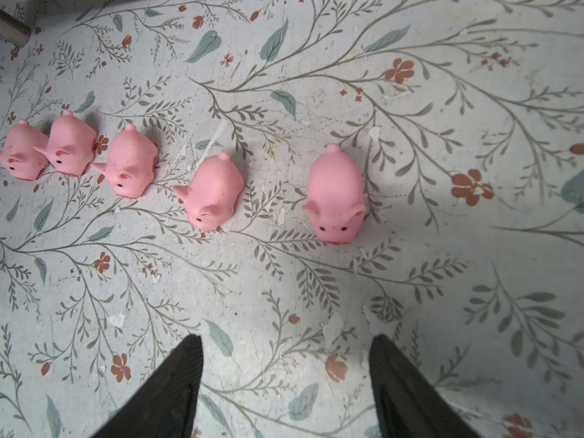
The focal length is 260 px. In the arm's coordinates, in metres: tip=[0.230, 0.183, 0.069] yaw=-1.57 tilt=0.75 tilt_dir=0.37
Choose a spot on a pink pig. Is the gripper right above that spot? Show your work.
Pink pig: pixel (208, 197)
Going straight down, the gripper lands at: (317, 316)
Offset right in the image ≈ -0.059 m
Offset up in the image ≈ 0.065 m
Image right, in the arm's axes = (cos(yaw), sin(yaw)) = (cos(-1.57), sin(-1.57)) = (0.001, -1.000)
Image up, in the arm's axes = (-sin(yaw), cos(yaw)) = (1.000, 0.001)
Move = offset right × image right + offset up × image up = -0.059 × (0.001, -1.000) + 0.065 × (1.000, 0.001) = (0.065, 0.059) m
Goal = tip + move = (0.230, 0.183) + (0.065, 0.059) = (0.295, 0.242) m
Distance to move = √(0.065² + 0.059²) = 0.088 m
Lined up (within 0.02 m)? 0.088 ≥ 0.02, so no
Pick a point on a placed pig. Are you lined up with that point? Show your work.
Placed pig: pixel (69, 152)
Going straight down, the gripper lands at: (317, 316)
Offset right in the image ≈ -0.194 m
Offset up in the image ≈ 0.111 m
Image right, in the arm's axes = (cos(yaw), sin(yaw)) = (cos(-1.57), sin(-1.57)) = (0.001, -1.000)
Image up, in the arm's axes = (-sin(yaw), cos(yaw)) = (1.000, 0.001)
Move = offset right × image right + offset up × image up = -0.194 × (0.001, -1.000) + 0.111 × (1.000, 0.001) = (0.111, 0.194) m
Goal = tip + move = (0.230, 0.183) + (0.111, 0.194) = (0.341, 0.377) m
Distance to move = √(0.111² + 0.194²) = 0.224 m
Lined up (within 0.02 m)? 0.224 ≥ 0.02, so no
